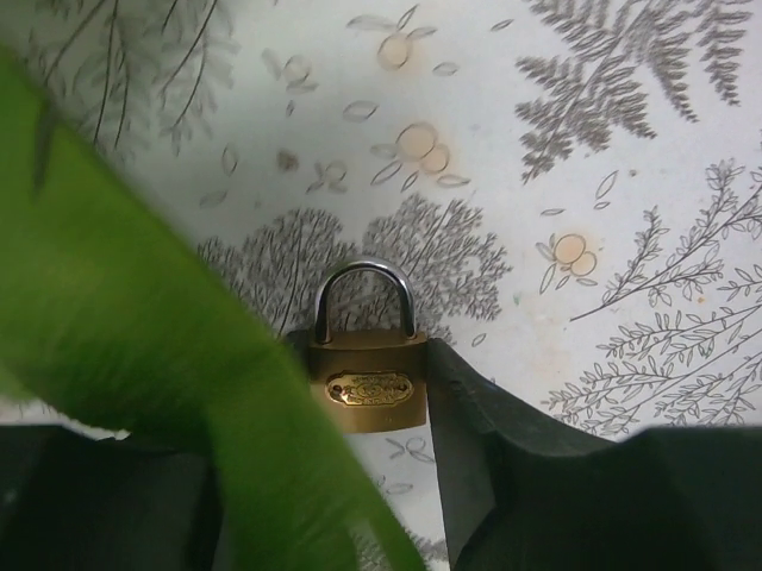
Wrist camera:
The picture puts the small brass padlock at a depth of 139 mm.
